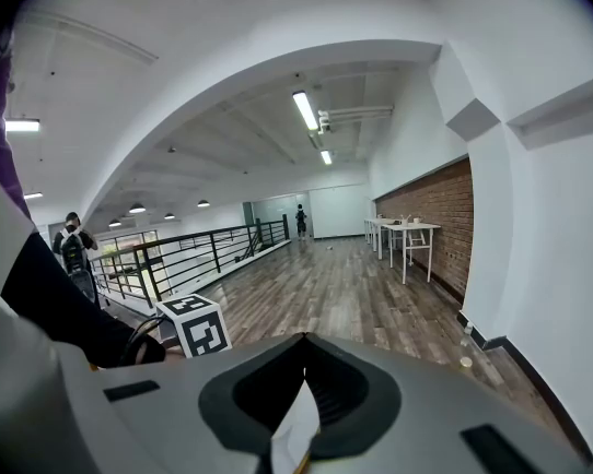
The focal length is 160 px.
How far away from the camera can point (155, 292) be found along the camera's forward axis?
1.911 meters

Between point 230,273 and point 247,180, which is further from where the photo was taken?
point 247,180

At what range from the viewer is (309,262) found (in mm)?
3504

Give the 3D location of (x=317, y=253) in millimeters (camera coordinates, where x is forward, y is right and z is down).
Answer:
(4217, 549, 437)

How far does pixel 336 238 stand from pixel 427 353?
489.4 centimetres

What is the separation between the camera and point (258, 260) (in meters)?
4.352

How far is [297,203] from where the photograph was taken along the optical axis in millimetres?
5346

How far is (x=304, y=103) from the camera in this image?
2241mm

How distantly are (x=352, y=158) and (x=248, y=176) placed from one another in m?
3.476

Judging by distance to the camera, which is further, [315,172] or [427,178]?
[315,172]

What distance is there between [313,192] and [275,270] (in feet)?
10.202

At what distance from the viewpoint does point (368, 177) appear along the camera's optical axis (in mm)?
5110

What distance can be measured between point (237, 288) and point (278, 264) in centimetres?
128.8

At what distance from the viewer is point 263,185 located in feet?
17.379

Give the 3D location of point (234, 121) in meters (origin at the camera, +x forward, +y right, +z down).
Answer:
(3.006, -1.281, -2.390)

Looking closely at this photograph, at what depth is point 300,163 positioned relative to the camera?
5275 millimetres

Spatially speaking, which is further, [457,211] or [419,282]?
[419,282]

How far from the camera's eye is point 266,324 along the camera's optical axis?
1481 mm

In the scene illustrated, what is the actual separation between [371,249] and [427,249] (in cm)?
183.1

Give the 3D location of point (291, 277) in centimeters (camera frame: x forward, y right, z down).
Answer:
(272.7, -8.7, 69.1)

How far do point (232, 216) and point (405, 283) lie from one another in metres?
4.822

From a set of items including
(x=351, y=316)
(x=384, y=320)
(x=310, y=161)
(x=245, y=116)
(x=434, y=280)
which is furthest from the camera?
(x=310, y=161)

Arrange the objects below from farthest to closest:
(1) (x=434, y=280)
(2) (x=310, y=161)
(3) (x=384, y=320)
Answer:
(2) (x=310, y=161) > (1) (x=434, y=280) > (3) (x=384, y=320)
